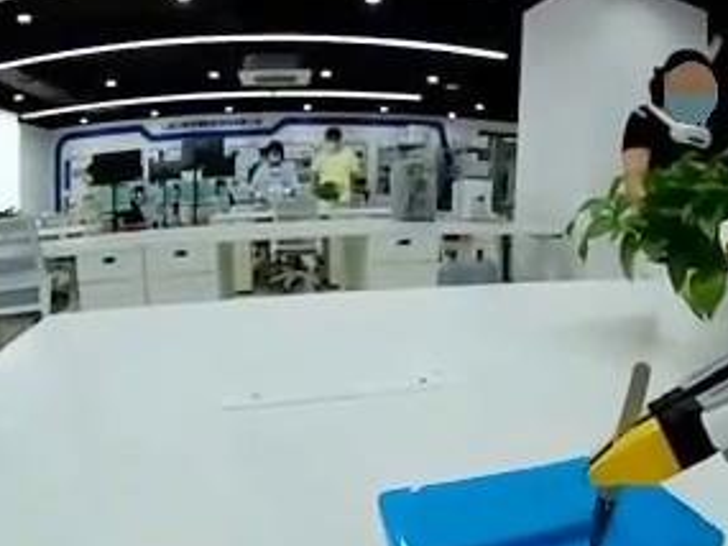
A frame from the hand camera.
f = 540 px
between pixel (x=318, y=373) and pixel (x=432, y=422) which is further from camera Pixel (x=318, y=373).
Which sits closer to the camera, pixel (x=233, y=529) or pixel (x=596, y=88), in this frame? Pixel (x=233, y=529).
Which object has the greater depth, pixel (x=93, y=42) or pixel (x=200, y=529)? Pixel (x=93, y=42).
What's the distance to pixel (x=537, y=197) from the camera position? 332.7 cm.
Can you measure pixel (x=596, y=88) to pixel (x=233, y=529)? 295.1 cm.
